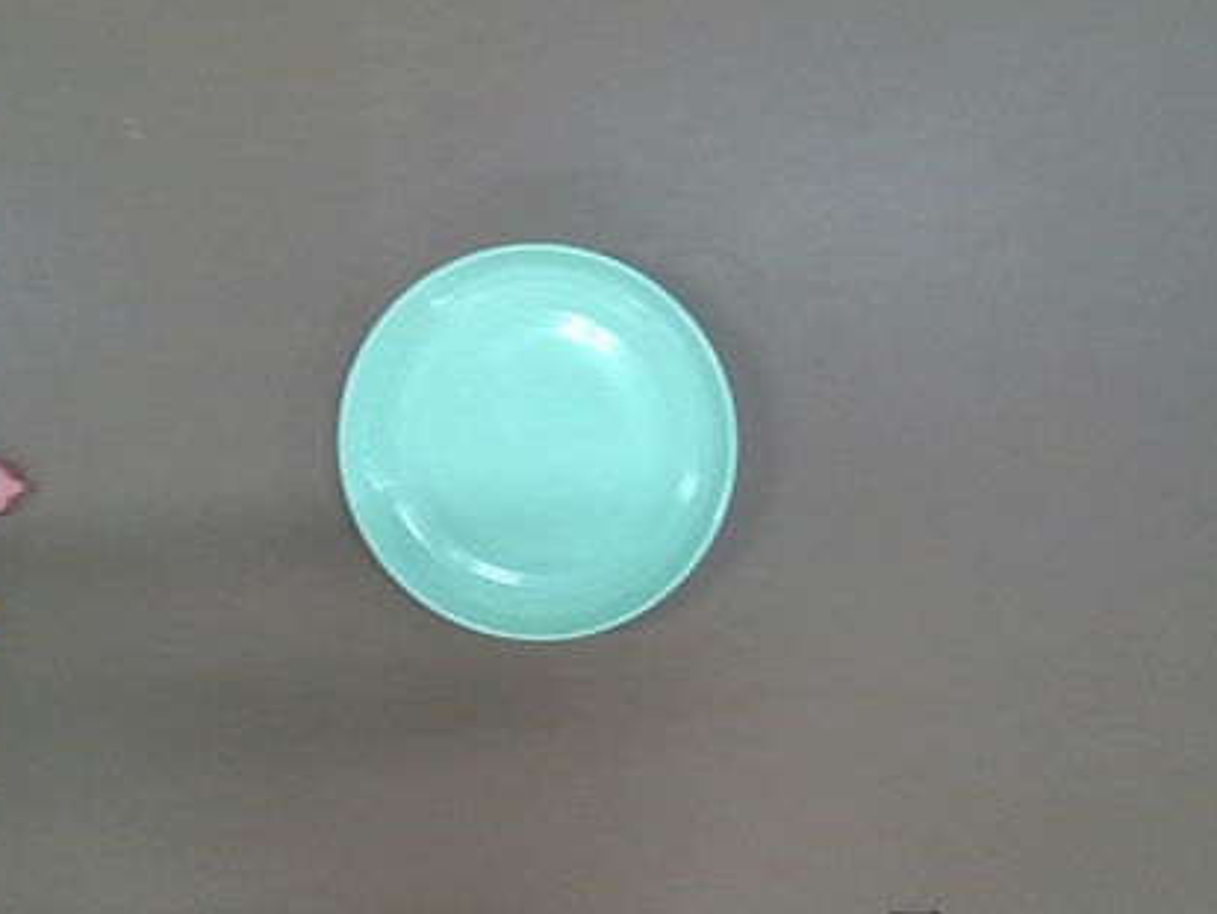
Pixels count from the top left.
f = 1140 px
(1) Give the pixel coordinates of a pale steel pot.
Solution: Can't see any pale steel pot.
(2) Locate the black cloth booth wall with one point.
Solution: Not in the image.
(3) Before I do anything, I need to know how wide the mint green plate seen at (537, 440) is.
Solution: 20.1 centimetres.
